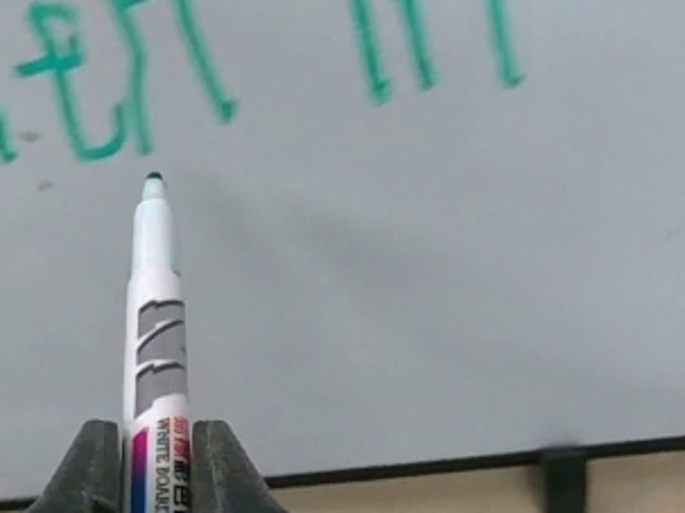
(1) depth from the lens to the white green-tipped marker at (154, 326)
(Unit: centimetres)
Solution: About 15.8 centimetres
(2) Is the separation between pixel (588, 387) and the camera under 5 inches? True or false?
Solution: False
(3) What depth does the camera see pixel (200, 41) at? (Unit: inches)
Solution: About 8.7 inches
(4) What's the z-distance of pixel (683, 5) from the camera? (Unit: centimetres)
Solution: About 22.8 centimetres
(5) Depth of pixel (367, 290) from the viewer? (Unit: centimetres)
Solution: About 26.3 centimetres
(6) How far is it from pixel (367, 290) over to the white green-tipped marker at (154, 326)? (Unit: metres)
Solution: About 0.111 metres
